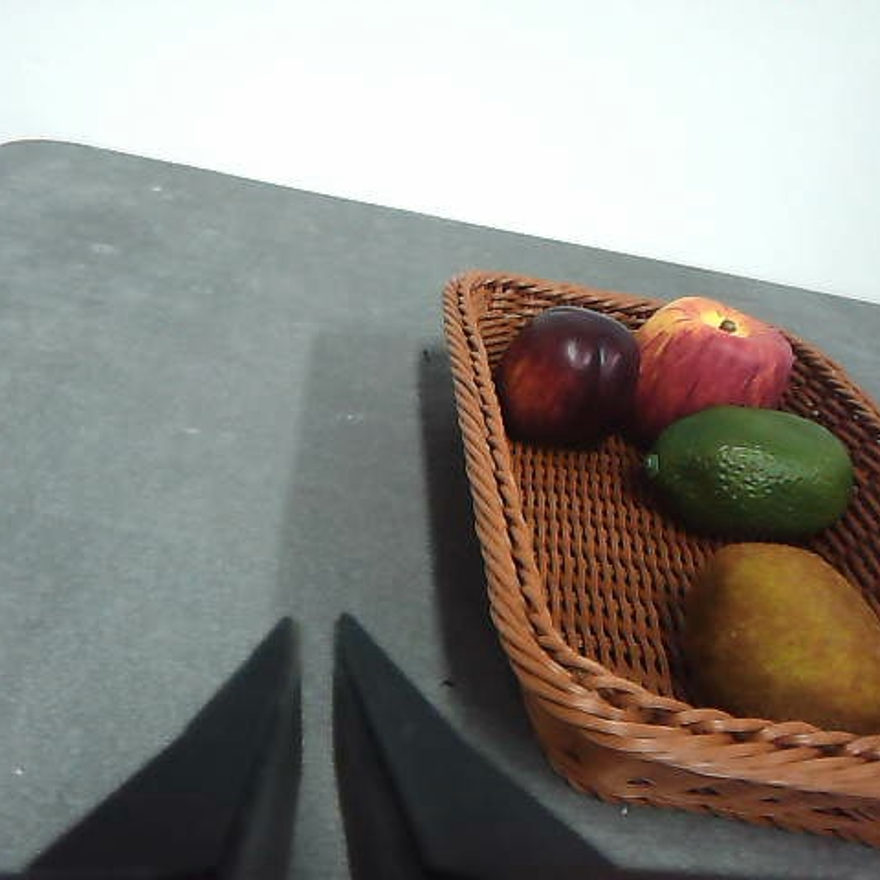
**Question:** Please compare the yellow-brown fruit seen at <785, 637> and the red apple seen at <710, 360> and say which is nearer to the camera.
**Answer:** the yellow-brown fruit

**Question:** How wide must the gripper open to fit around the dark purple fruit seen at <571, 373>? Round it.
**Answer:** 6 cm

**Question:** Which sits closer to the camera, the wicker basket seen at <508, 552> or the dark purple fruit seen at <571, 373>, in this frame?
**Answer:** the wicker basket

